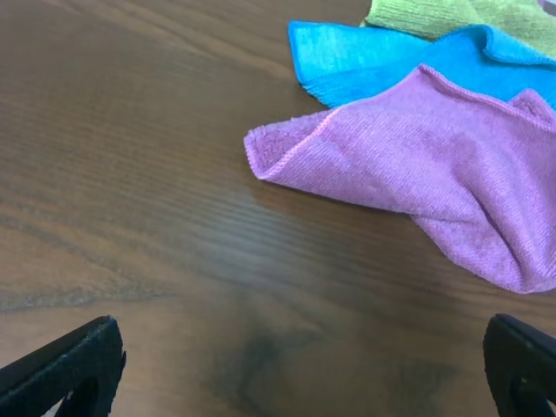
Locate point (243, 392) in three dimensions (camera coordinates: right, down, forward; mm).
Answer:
(-16, 85, 175)

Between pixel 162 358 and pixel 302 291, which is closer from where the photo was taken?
pixel 162 358

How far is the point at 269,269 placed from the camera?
0.684ft

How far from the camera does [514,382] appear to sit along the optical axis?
0.263ft

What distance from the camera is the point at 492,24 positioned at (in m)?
0.328

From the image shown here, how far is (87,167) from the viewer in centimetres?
21.7

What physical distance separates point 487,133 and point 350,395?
198mm

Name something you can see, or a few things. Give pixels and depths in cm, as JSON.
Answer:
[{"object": "purple cloth", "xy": [475, 184], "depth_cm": 22.7}, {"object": "blue cloth", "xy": [395, 58], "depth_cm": 31.9}]

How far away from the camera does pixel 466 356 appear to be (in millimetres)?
207

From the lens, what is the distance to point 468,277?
234mm

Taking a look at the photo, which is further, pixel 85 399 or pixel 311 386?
pixel 311 386

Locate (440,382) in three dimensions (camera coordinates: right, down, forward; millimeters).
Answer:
(87, 93, 196)

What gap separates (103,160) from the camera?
0.221m

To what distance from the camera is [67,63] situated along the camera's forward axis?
9.91 inches

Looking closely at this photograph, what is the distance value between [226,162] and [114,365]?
0.523ft

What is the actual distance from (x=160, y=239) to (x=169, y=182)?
0.121 ft

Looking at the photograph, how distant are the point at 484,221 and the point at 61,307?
9.33 inches

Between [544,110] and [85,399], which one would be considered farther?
[544,110]
